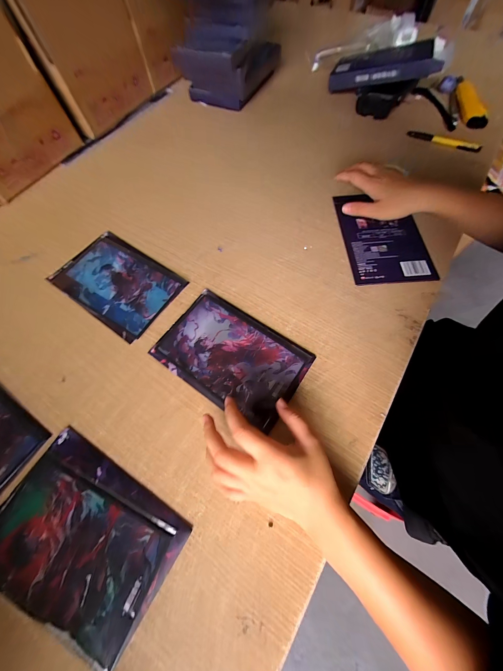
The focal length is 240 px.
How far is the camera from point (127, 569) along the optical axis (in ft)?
0.756

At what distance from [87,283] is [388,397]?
44.8cm

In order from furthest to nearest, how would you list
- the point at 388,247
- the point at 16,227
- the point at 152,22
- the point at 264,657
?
the point at 152,22 → the point at 16,227 → the point at 388,247 → the point at 264,657

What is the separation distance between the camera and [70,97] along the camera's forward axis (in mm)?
460

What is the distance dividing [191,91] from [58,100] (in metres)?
0.275

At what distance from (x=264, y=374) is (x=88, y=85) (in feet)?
2.192

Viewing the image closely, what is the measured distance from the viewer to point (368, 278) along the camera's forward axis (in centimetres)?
35.2

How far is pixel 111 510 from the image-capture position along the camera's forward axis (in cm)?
24.8

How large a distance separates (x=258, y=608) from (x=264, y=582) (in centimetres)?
1.9

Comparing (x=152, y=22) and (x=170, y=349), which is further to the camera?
(x=152, y=22)

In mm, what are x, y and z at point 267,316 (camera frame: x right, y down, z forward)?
(23, -28, 338)

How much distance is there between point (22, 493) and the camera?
0.838 feet

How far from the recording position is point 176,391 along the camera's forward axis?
0.987 feet

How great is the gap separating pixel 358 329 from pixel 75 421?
0.379 m

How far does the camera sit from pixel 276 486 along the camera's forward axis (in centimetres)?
20.8

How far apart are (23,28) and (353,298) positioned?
2.216 feet

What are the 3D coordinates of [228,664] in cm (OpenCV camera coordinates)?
(-2.0, 28.5, 20.7)

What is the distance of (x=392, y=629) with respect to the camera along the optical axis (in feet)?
0.663

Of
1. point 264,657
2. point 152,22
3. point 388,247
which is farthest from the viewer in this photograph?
point 152,22

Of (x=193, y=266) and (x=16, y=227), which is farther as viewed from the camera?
(x=16, y=227)

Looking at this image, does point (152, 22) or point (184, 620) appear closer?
point (184, 620)

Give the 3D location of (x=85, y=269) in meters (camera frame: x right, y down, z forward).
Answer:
(-0.260, -0.104, 0.375)

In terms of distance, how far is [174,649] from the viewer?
0.212m
